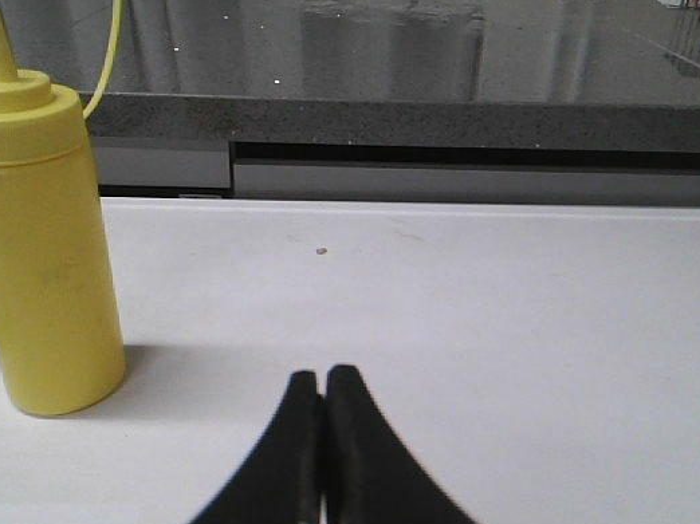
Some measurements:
### Alignment to the bottle at [19, 160], two components please: lateral and vertical.
1) right: 135 millimeters; up: 2 millimeters
2) left: 135 millimeters; up: 2 millimeters
2) left: 135 millimeters; up: 2 millimeters

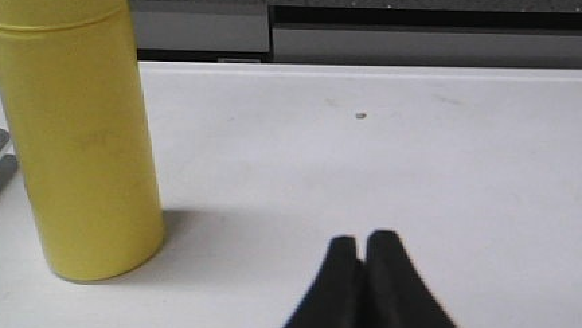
### Alignment to the bottle at [54, 15], two components please: lateral and vertical.
1) left: 136 millimeters; up: 7 millimeters
2) right: 136 millimeters; up: 7 millimeters
1) left: 136 millimeters; up: 7 millimeters

